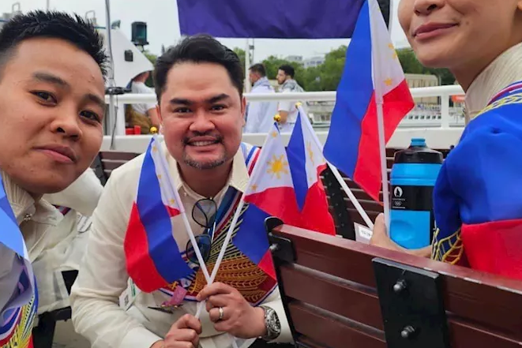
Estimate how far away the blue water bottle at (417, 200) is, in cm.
123.9
